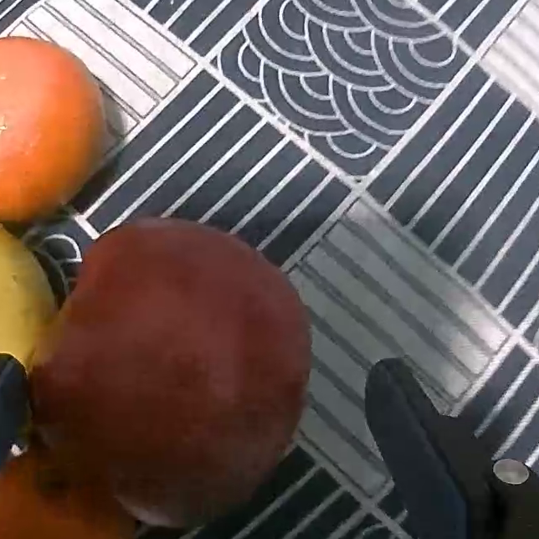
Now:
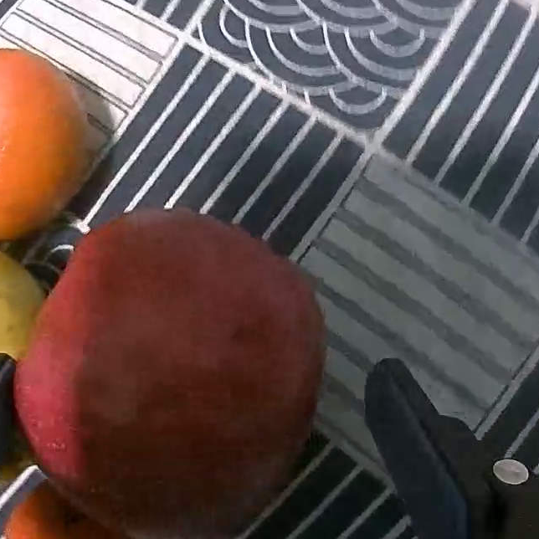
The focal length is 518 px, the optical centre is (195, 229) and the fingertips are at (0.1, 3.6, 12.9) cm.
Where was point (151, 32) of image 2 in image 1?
[172, 52]
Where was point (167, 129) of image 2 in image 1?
[175, 144]
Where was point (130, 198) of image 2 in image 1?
[131, 202]
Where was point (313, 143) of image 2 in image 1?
[306, 178]
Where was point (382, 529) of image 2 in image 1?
[333, 524]
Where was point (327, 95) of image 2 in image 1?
[324, 139]
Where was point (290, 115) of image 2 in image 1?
[289, 151]
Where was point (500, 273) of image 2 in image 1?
[454, 312]
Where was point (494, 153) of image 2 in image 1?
[461, 210]
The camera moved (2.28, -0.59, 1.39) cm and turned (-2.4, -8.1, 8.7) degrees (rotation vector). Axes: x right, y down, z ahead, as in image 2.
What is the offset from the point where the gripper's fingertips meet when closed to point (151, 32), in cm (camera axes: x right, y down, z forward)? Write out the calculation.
Match in image 1: (172, 52)
Lens distortion: large, but it mostly cancels out here
Without the rotation = (172, 52) rotated by (2.4, 8.1, -8.7) degrees = (217, 27)
Parallax in x = 217 - 151 = 66 px
Pixels from centre = 217 - 195 = 22 px
Depth = (focal length · move right - pixels from centre · move ahead) / parallax = (518 · 2.28 - 22 · 1.39) / 66 = (1181.04 - 30.58) / 66 = 1150.46 / 66 = 17.4 cm
Right of the camera ≈ -1.6 cm
Down from the camera ≈ -7.0 cm
From the fingertips = (right, down, depth) - fingertips = (-1.6, -7.0, 17.4) - (0.1, 3.6, 12.9) = (-1.7, -10.6, 4.5) cm
Between the fingers? no
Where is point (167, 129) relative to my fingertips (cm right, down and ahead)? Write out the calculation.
Match in image 1: (175, 144)
Lens distortion: small
Without the rotation = (175, 144) rotated by (2.4, 8.1, -8.7) degrees = (234, 120)
Parallax in x = 234 - 167 = 67 px
Pixels from centre = 234 - 195 = 39 px
Depth = (focal length · move right - pixels from centre · move ahead) / parallax = (518 · 2.28 - 39 · 1.39) / 67 = (1181.04 - 54.21) / 67 = 1126.83 / 67 = 16.8 cm
Right of the camera = (x - centre x) · depth / focal length = (167 - 195) · 16.8 / 518 = -0.9 cm
Down from the camera = (y - centre y) · depth / focal length = (129 - 229) · 16.8 / 518 = -3.2 cm
From the fingertips = (right, down, depth) - fingertips = (-0.9, -3.2, 16.8) - (0.1, 3.6, 12.9) = (-1.0, -6.8, 3.9) cm
Between the fingers? no
